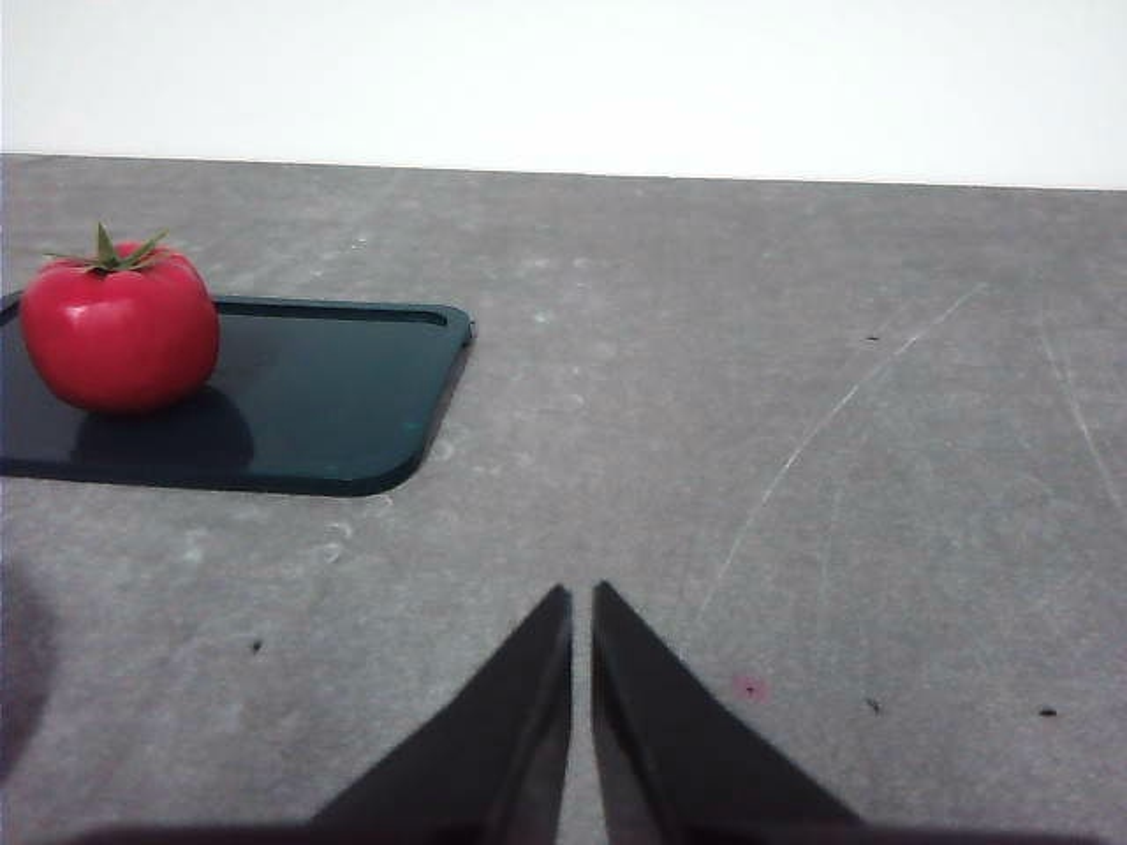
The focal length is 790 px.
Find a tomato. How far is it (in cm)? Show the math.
Location: (118, 331)
Edges: (73, 257), (173, 402)
Size in the image = √((173 - 73)² + (402 - 257)²) = 176 px
True size ≈ 7.4 cm
Distance = focal length × true size / size in the image = 790 × 7.4 / 176 = 33.2 cm
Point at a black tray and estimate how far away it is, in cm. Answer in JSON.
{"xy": [335, 412], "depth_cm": 36.8}
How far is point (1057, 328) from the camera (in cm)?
45.7
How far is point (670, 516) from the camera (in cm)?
31.5
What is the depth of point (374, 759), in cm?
22.7
